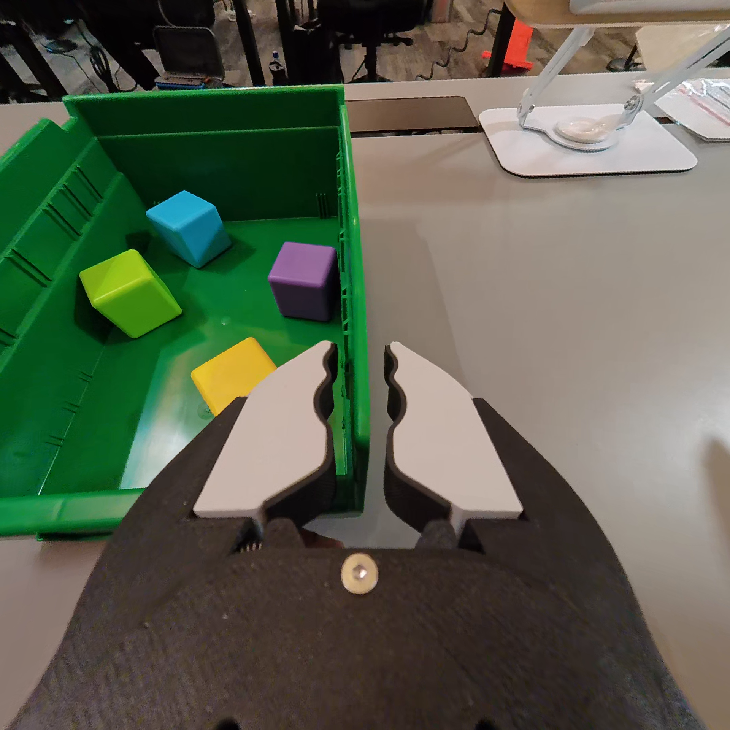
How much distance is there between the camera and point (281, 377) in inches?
4.00

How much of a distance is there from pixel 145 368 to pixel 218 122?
203 millimetres

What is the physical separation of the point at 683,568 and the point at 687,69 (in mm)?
482

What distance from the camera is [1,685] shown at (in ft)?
0.47

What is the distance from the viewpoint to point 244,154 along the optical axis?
263 millimetres

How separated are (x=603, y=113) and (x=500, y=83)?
0.16 meters

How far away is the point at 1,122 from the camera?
0.44 m

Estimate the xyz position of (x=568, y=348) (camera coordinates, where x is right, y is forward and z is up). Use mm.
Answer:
(155, 233, 13)

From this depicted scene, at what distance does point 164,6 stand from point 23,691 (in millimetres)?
1869

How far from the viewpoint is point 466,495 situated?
0.217 ft

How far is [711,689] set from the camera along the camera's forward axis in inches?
5.47

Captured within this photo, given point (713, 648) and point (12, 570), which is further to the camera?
point (12, 570)

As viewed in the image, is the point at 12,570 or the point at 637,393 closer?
the point at 12,570

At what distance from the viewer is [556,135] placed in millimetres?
378

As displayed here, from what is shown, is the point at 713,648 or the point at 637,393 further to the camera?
the point at 637,393

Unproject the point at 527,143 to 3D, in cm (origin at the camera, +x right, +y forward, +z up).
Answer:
(20.1, 38.0, 27.4)

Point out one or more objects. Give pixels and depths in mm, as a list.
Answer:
- green bin [351,205]: 160 mm
- purple cube [304,278]: 212 mm
- lime cube [126,294]: 212 mm
- blue cube [188,227]: 249 mm
- yellow cube [231,371]: 178 mm

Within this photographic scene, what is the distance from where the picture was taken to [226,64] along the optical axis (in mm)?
2463
